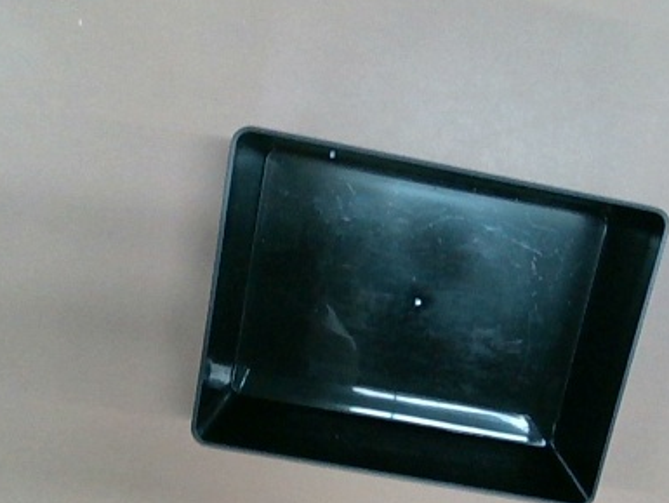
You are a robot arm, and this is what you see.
Question: How far does the camera sit from the point at <266, 18> in inches?
Answer: 22.7

Question: In this picture, how far from the camera is the point at <376, 385> in inches?
Answer: 23.8

Question: Checking: how far is the point at <577, 237> from my camera right now in inches?
Answer: 22.8

Question: How far do you reckon the point at <360, 382> is from the point at <376, 385> in inches?
Answer: 0.6

